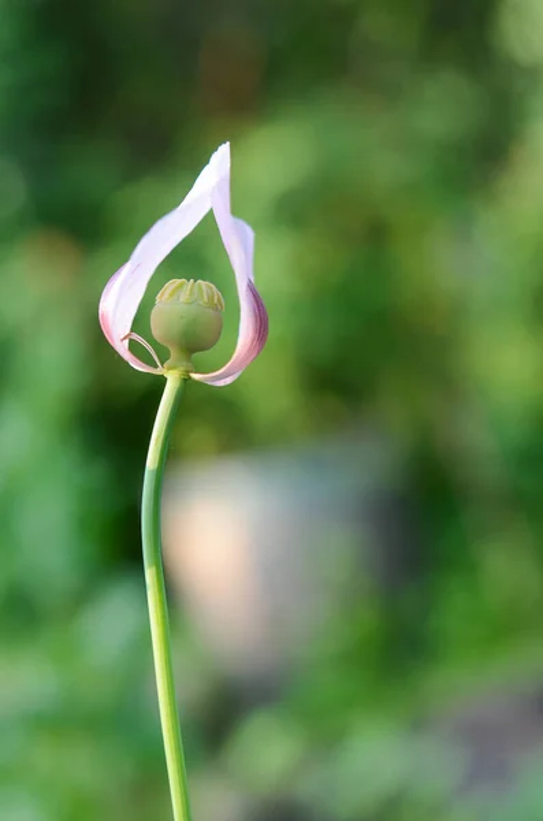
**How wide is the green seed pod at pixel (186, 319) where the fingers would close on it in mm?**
Best guess: 19 millimetres.

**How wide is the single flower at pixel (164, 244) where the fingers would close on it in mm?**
Best guess: 34 millimetres.

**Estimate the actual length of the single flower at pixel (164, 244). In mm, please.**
I'd say 61 millimetres.

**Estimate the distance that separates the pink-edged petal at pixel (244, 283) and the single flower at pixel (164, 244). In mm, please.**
Somewhere around 23 millimetres.

